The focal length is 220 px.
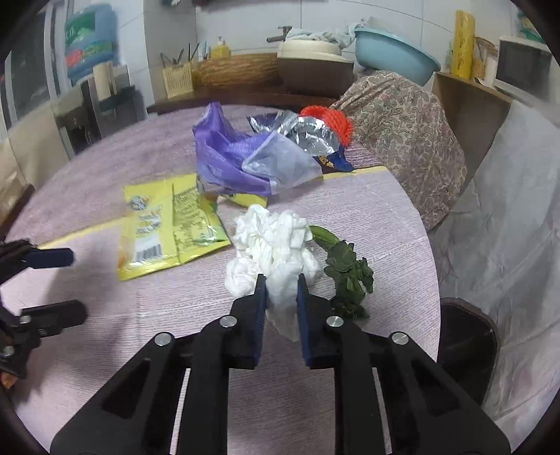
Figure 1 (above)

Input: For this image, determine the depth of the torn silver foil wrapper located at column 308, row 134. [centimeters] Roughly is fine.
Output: 23
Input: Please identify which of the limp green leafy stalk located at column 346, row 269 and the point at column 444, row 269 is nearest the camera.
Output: limp green leafy stalk located at column 346, row 269
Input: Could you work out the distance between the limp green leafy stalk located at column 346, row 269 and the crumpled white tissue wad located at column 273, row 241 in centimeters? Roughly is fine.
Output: 6
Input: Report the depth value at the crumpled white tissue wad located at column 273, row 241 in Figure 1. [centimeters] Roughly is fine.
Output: 14
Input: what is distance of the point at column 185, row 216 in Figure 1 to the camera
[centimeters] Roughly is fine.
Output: 19
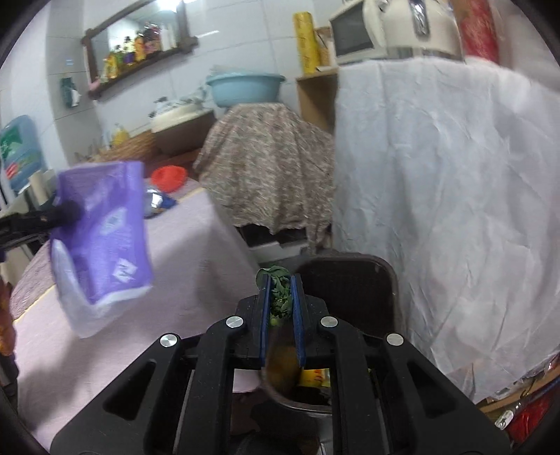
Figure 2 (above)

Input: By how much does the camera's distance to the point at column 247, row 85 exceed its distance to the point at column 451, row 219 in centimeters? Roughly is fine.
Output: 48
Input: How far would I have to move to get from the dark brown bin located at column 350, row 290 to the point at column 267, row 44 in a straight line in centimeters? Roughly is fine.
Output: 126
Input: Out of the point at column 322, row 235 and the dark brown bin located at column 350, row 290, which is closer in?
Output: dark brown bin located at column 350, row 290
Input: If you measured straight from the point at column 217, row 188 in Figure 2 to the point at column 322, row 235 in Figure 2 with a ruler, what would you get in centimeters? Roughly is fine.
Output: 54
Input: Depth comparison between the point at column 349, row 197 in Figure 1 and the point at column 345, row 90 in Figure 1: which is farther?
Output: point at column 345, row 90 in Figure 1
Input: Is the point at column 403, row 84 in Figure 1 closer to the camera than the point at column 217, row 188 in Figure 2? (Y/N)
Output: Y
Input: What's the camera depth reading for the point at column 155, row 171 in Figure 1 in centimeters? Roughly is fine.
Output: 27
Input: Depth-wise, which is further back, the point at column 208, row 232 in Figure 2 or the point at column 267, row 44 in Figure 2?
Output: point at column 267, row 44 in Figure 2
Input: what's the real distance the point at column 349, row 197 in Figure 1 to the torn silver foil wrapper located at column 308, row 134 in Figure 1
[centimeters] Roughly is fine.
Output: 9
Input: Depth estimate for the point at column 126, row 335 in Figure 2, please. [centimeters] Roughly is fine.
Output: 17
